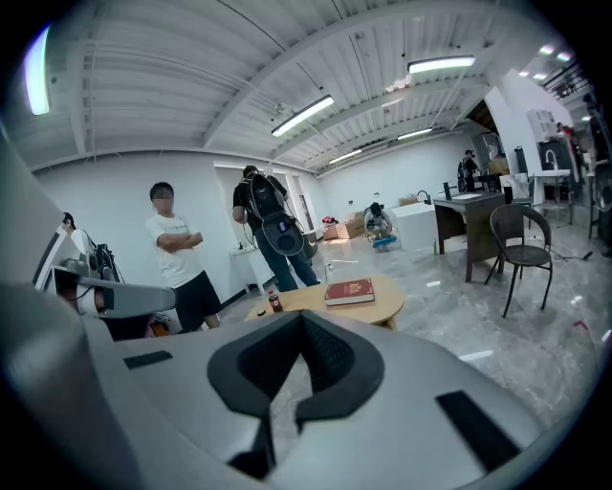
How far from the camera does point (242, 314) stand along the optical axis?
1.849 m

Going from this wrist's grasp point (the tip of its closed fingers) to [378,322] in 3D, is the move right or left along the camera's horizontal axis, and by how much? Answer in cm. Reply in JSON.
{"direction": "right", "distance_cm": 34.7}

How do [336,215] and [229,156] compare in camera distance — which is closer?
[229,156]

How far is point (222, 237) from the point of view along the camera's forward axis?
92.32 inches

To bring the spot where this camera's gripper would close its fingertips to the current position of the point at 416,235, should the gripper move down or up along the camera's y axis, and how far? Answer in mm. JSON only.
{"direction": "up", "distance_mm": 134}

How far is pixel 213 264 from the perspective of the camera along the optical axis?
84.22 inches

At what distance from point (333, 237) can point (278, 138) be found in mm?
3331

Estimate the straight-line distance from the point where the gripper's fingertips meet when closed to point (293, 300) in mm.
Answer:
947

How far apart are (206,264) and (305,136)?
133.91 inches

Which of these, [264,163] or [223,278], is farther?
[264,163]

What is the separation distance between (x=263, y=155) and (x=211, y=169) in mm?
1499

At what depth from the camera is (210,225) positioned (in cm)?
220.0

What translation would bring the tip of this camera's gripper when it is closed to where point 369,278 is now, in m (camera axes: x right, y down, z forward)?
(0.412, 0.183, 0.731)

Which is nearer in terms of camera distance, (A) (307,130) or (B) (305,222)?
(A) (307,130)

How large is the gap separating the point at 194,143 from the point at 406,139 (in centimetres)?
616.1

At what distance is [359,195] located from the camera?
5.240 m

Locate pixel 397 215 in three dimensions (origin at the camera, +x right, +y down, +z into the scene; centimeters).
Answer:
(153.9, -41.8, 213.9)

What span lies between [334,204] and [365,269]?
13.663 ft

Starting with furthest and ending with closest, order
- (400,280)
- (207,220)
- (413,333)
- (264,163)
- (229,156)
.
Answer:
(264,163), (229,156), (207,220), (400,280), (413,333)

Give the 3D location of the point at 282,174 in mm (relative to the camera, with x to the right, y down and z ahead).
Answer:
(-723, -2200, 4514)

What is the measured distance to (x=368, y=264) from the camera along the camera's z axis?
7.102 feet

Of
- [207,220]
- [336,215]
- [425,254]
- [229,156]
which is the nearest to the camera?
[425,254]

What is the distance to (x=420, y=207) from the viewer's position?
2231 millimetres

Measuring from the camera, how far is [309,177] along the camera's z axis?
18.141 ft

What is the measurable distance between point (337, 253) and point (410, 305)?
2.251 m

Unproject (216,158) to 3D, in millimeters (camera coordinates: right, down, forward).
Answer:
(-1776, -1674, 2430)

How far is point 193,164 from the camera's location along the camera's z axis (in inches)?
79.24
